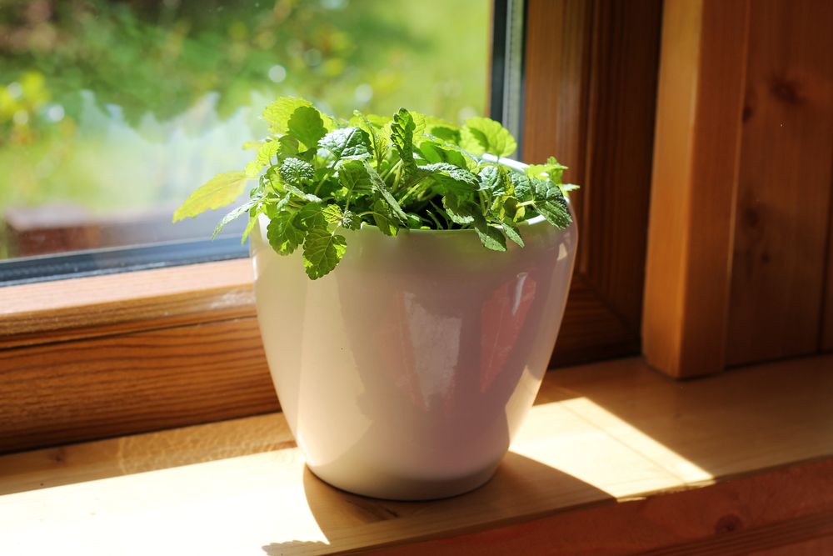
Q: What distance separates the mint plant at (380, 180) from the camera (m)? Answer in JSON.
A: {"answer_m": 0.660}
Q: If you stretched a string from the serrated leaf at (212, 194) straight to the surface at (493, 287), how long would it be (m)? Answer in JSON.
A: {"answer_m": 0.137}
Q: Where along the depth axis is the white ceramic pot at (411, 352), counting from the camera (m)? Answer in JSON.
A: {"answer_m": 0.669}
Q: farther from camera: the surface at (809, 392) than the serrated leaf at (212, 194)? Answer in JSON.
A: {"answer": true}
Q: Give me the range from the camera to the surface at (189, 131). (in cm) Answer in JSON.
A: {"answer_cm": 85.0}
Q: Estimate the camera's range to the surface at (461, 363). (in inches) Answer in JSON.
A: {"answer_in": 26.6}
